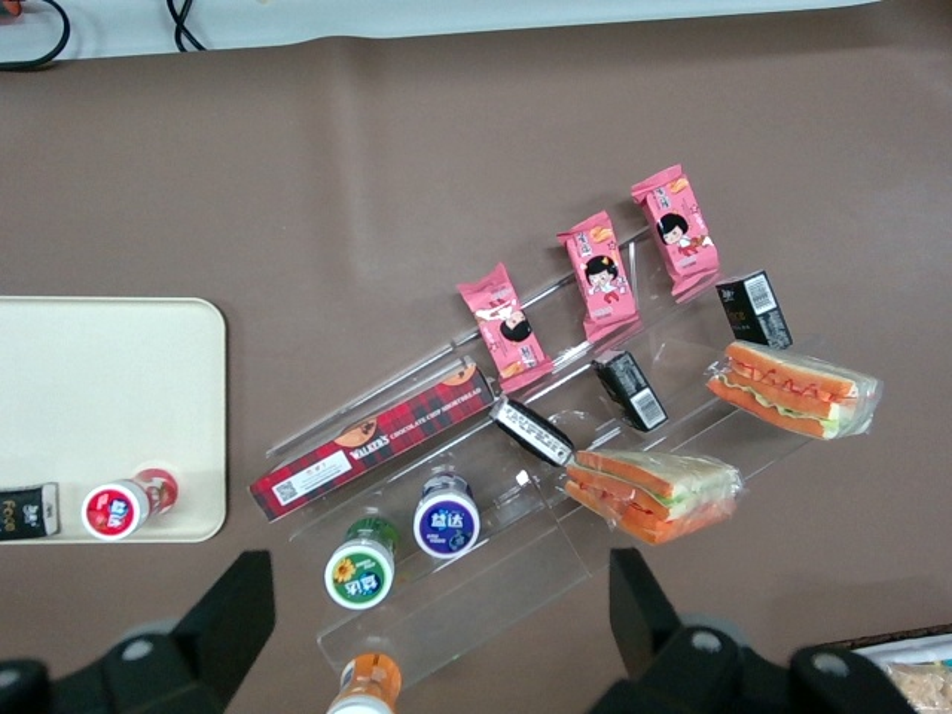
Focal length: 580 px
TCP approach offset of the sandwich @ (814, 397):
10in
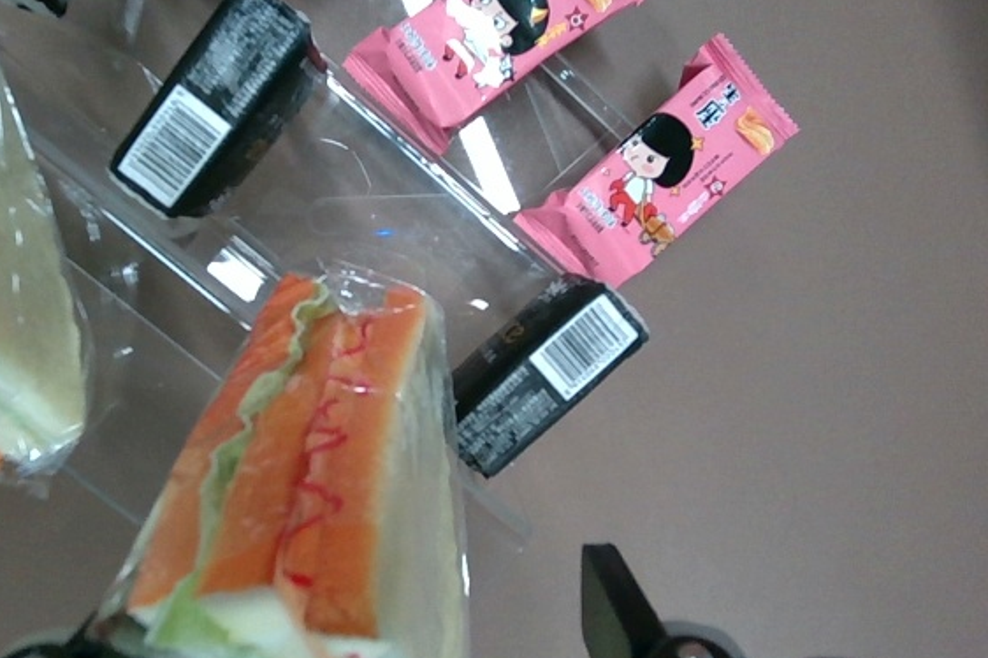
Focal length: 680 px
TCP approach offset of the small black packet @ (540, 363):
3in
